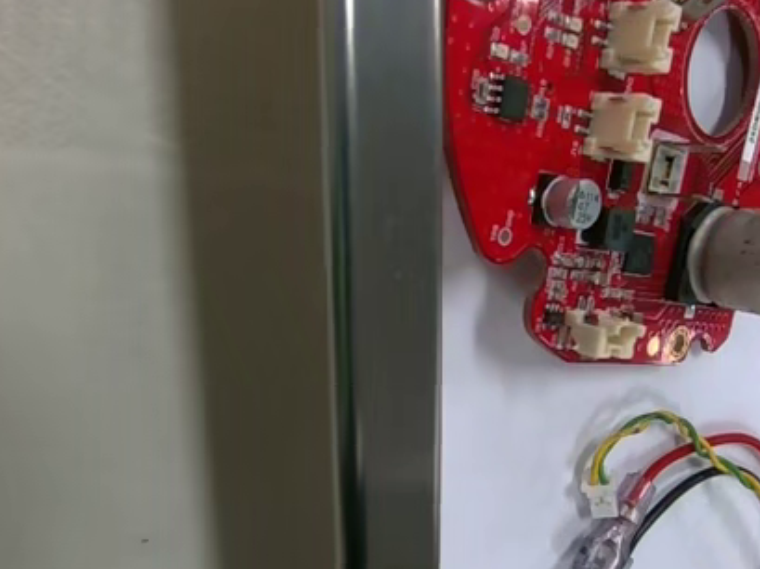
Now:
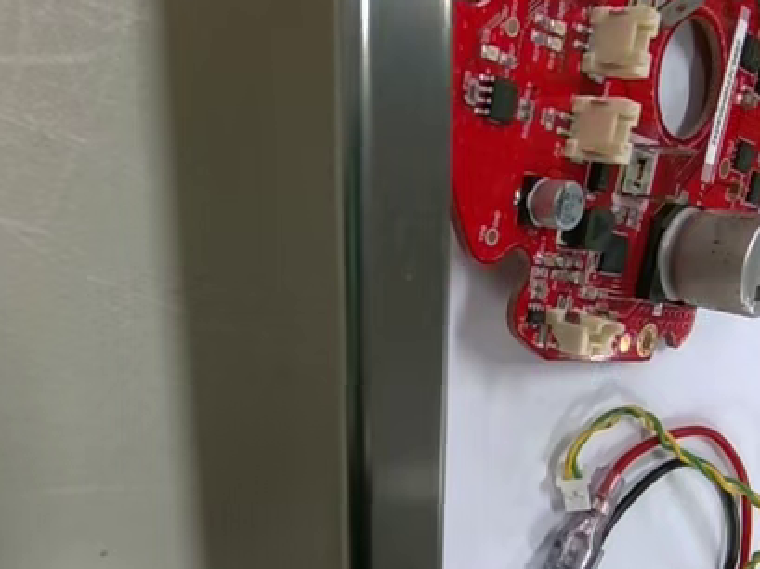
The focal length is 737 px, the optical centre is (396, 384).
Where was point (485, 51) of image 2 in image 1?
moved
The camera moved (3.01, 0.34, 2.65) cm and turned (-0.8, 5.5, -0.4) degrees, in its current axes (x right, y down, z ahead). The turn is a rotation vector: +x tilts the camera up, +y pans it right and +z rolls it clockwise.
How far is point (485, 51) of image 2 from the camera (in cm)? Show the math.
Match in image 1: it moved, so can't triangulate
Estimated depth ≈ 11.0 cm
